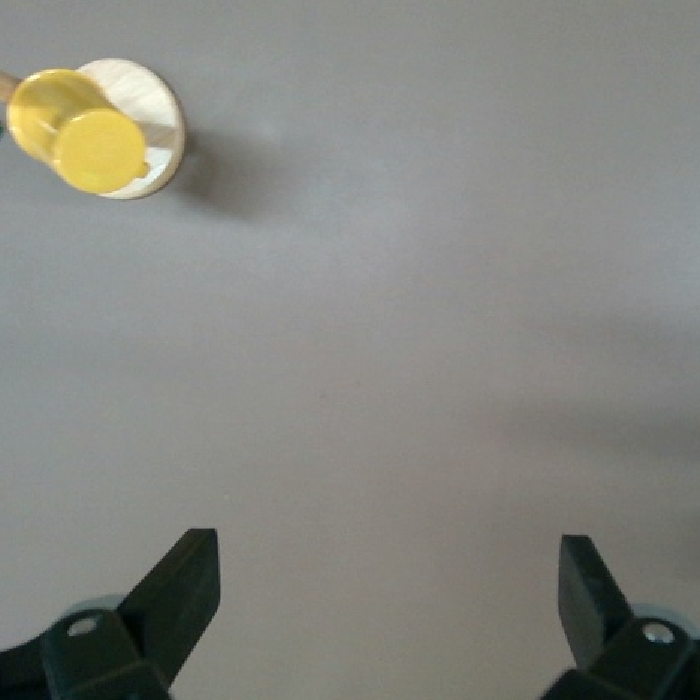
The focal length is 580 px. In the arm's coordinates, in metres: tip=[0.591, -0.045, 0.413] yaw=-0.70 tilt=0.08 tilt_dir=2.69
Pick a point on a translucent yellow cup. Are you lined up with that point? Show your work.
Translucent yellow cup: at (81, 129)
Going straight down, the gripper lands at: (447, 364)
Error right in the image ~ -0.251 m
Error up in the image ~ 0.195 m
Image right, in the arm's axes = (cos(yaw), sin(yaw)) = (cos(-0.70), sin(-0.70)) = (0.765, -0.644)
Image up, in the arm's axes = (-sin(yaw), cos(yaw)) = (0.644, 0.765)
Move = error right * image right + error up * image up = -0.251 * (0.765, -0.644) + 0.195 * (0.644, 0.765) = (-0.066, 0.311) m
Goal = tip + move = (0.591, -0.045) + (-0.066, 0.311) = (0.525, 0.266) m
Length of the move = sqrt((-0.066)**2 + 0.311**2) = 0.318 m
Lined up (within 0.02 m)? 0.318 >= 0.02, so no
